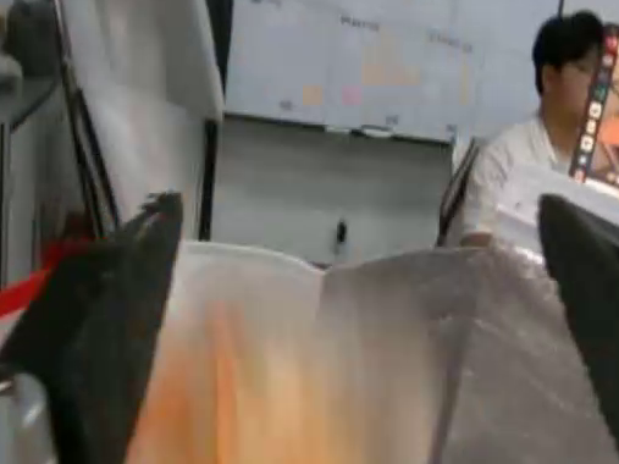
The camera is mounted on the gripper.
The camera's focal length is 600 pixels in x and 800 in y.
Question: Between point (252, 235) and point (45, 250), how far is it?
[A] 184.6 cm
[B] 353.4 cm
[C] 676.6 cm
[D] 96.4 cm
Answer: [D] 96.4 cm

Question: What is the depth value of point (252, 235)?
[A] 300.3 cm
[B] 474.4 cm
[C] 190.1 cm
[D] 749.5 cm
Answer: [A] 300.3 cm

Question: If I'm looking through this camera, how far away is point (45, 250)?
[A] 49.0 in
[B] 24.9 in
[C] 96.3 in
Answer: [C] 96.3 in

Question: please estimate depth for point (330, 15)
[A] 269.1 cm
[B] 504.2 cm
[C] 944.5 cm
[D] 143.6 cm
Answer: [A] 269.1 cm

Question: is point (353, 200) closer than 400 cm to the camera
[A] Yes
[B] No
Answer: [A] Yes

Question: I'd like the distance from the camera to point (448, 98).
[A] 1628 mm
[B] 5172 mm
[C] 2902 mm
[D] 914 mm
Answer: [C] 2902 mm

